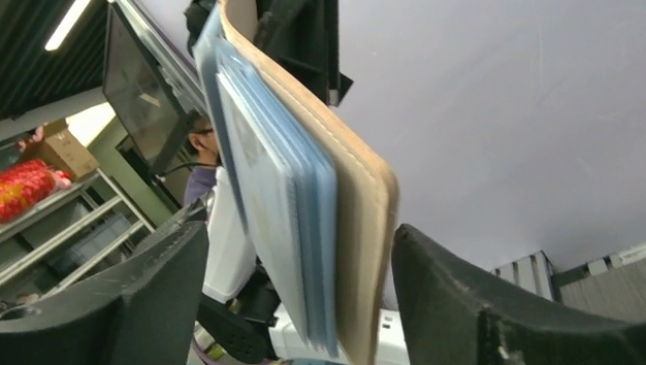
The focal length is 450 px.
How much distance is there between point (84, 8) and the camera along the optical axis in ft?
11.390

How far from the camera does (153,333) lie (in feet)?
0.316

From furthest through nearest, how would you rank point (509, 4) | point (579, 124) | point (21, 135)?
point (21, 135), point (579, 124), point (509, 4)

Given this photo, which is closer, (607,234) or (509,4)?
(509,4)

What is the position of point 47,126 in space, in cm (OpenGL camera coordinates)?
(-241.9, 49.4, -380.3)

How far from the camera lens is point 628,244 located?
0.667 m

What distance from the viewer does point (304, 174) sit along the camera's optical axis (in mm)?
102

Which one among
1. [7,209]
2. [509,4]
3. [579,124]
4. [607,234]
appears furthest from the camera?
[7,209]

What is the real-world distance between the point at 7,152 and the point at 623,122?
4.551 meters

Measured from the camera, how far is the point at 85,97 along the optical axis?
14.243 feet

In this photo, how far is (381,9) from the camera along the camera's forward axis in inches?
24.48

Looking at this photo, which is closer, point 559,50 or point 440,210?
point 559,50

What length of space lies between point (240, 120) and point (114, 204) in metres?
4.401

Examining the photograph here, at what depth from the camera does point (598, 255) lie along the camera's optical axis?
27.24 inches

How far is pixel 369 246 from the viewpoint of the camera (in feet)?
0.346

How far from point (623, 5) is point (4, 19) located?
3580 mm

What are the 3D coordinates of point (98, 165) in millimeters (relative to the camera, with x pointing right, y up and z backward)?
(-2104, 159, -4085)

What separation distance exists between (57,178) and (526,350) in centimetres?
429.3

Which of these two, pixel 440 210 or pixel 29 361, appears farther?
pixel 440 210

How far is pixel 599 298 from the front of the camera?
0.564 m

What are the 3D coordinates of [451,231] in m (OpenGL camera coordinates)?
(0.212, -0.081, -0.749)

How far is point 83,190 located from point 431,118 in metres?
4.108

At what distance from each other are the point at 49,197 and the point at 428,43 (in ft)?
12.731
